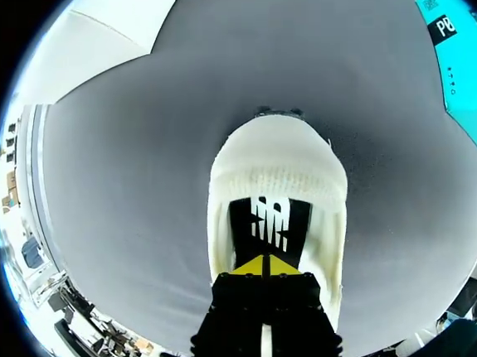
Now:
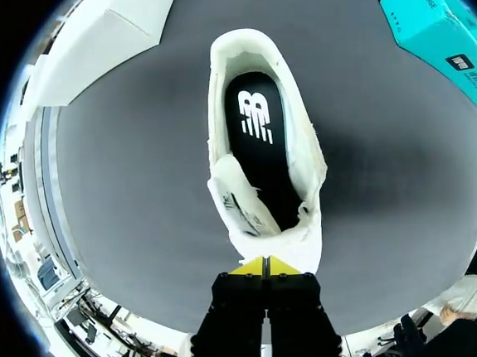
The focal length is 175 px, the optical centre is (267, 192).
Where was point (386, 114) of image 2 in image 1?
[414, 200]
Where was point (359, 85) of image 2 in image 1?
[398, 166]
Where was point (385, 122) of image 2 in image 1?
[409, 209]
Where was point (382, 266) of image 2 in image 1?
[365, 325]
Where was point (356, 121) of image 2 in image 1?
[382, 211]
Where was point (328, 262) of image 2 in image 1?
hidden
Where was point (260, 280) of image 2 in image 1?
on the gripper
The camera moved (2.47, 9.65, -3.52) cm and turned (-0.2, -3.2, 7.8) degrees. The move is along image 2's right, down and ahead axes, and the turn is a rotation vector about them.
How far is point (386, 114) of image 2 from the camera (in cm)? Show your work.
Same point in image 1: (414, 200)
Lens distortion: too large to triangulate
Estimated depth ~ 19.0 cm
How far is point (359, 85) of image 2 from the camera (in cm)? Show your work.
Same point in image 1: (398, 166)
Lens distortion: too large to triangulate
Estimated depth ~ 18.2 cm
